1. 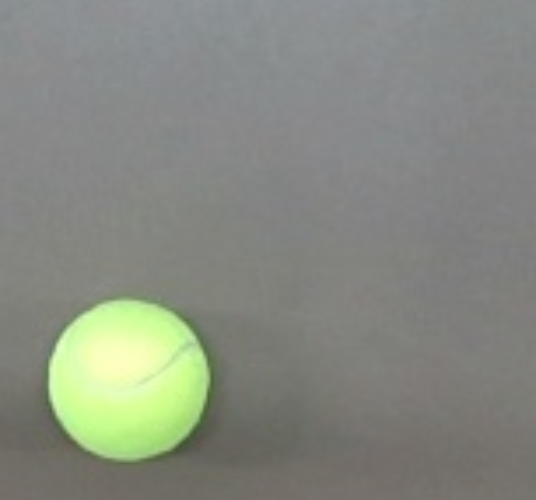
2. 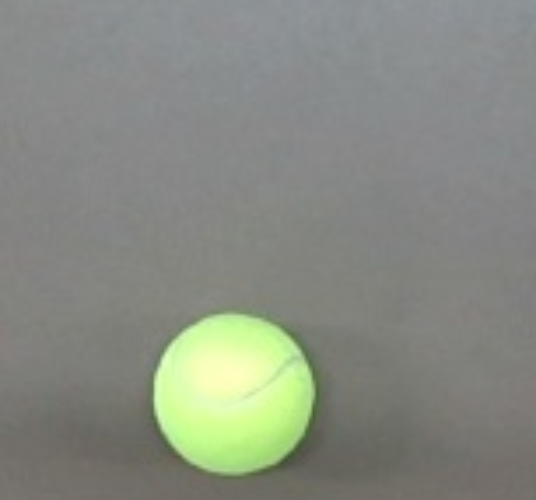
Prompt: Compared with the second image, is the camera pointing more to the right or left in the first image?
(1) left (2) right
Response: (2) right

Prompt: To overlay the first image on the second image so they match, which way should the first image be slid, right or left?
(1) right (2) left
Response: (1) right

